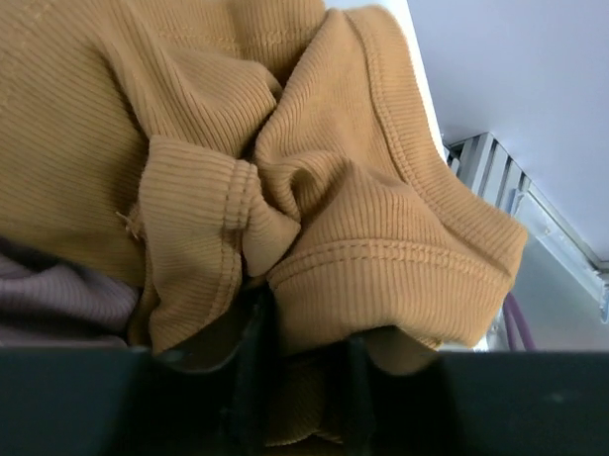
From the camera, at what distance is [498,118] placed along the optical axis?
0.40 metres

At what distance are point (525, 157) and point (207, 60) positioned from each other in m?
0.41

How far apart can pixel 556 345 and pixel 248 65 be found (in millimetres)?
476

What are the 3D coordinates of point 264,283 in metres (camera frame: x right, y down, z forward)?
(-0.012, 0.017, 0.115)

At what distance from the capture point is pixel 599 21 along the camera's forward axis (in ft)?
0.93

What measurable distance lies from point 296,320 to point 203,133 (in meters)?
0.06

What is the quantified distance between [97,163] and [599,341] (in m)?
0.59

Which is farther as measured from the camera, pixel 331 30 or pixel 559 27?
pixel 559 27

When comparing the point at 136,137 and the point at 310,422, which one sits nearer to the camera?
the point at 310,422

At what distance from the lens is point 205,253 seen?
4.26 inches

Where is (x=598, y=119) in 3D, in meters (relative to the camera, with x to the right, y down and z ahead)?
(0.274, -0.102, 0.353)

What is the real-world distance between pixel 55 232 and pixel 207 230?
0.06 m

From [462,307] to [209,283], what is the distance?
0.237 ft

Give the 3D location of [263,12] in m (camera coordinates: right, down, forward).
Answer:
(-0.014, -0.074, 0.133)

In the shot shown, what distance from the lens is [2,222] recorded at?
0.12 m

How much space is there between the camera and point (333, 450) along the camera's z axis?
0.371ft

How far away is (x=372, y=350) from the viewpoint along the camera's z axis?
0.07m

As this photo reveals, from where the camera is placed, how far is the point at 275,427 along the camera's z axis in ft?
0.35

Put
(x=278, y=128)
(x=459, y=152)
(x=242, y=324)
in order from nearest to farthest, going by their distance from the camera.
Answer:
(x=242, y=324) < (x=278, y=128) < (x=459, y=152)

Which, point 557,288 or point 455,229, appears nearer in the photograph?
point 455,229

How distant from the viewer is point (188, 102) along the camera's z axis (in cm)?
11.8

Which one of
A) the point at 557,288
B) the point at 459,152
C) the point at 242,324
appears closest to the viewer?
the point at 242,324

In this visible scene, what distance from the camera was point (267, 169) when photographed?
11.2 cm
